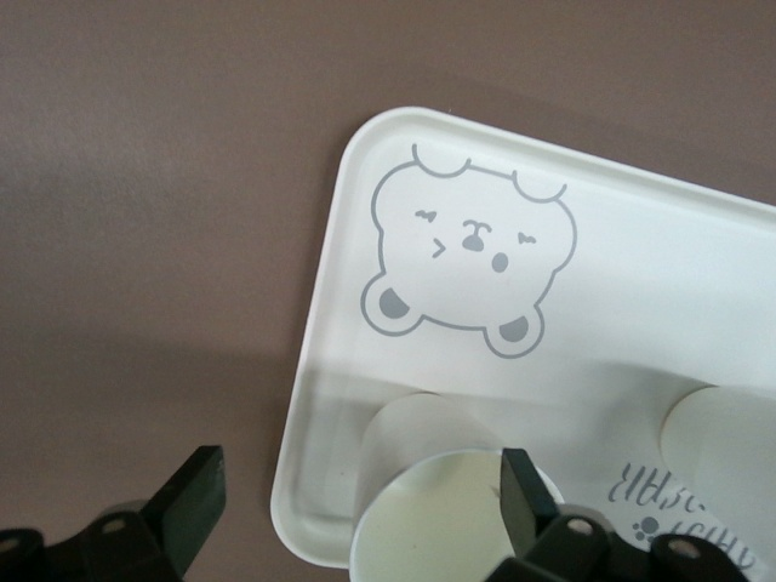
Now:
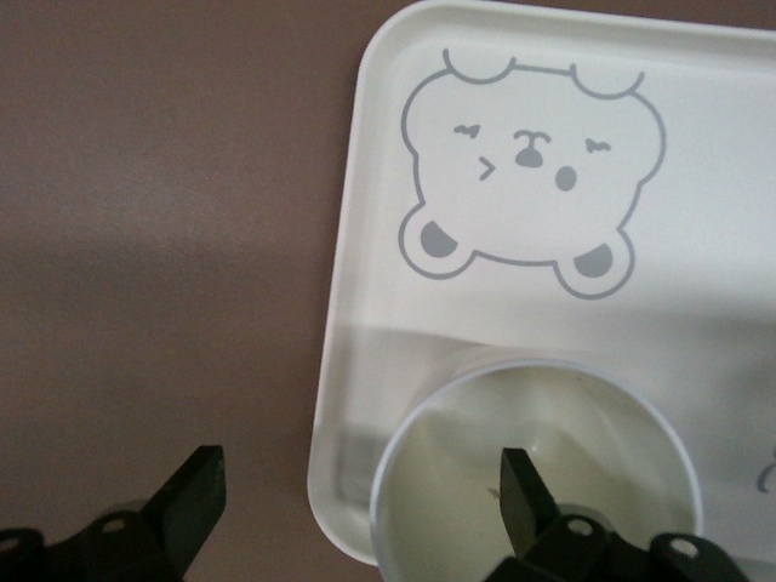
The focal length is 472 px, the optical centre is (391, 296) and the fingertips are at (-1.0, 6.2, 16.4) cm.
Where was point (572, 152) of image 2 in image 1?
[507, 241]
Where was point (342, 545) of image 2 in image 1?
[294, 549]
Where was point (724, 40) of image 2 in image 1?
[624, 174]
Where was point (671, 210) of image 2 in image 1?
[574, 294]
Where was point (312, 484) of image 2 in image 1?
[274, 500]
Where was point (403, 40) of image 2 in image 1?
[381, 134]
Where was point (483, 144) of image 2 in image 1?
[437, 228]
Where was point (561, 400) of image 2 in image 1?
[480, 437]
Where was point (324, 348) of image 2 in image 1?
[294, 385]
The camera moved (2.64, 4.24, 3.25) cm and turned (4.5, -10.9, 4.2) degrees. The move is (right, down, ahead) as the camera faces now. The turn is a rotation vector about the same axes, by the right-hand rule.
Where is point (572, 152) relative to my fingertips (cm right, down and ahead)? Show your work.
Same point in image 1: (507, 241)
Lens distortion: small
Without the rotation = (507, 241) rotated by (-4.5, 10.9, -4.2) degrees = (604, 264)
Parallax in y = 264 - 152 = 112 px
Pixels from centre = 264 - 296 = -32 px
Depth = (focal length * move down - pixels from centre * move ahead) / parallax = (472 * 4.24 - (-32) * 3.25) / 112 = (2001.28 - (-104)) / 112 = 2105.28 / 112 = 18.8 cm
Right of the camera = (x - centre x) * depth / focal length = (572 - 391) * 18.8 / 472 = 7.2 cm
Down from the camera = (y - centre y) * depth / focal length = (152 - 296) * 18.8 / 472 = -5.7 cm
Offset = (right, down, depth) - fingertips = (7.2, -5.7, 18.8) - (-1.0, 6.2, 16.4) = (8.2, -11.9, 2.4) cm
Between the fingers? no
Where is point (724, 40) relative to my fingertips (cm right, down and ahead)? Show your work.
Same point in image 1: (624, 174)
Lens distortion: small
Without the rotation = (624, 174) rotated by (-4.5, 10.9, -4.2) degrees = (733, 179)
Parallax in y = 179 - 40 = 139 px
Pixels from centre = 179 - 296 = -117 px
Depth = (focal length * move down - pixels from centre * move ahead) / parallax = (472 * 4.24 - (-117) * 3.25) / 139 = (2001.28 - (-380.25)) / 139 = 2381.53 / 139 = 17.1 cm
Right of the camera ≈ 12.2 cm
Down from the camera ≈ -9.4 cm
Offset = (right, down, depth) - fingertips = (12.2, -9.4, 17.1) - (-1.0, 6.2, 16.4) = (13.2, -15.6, 0.7) cm
Between the fingers? no
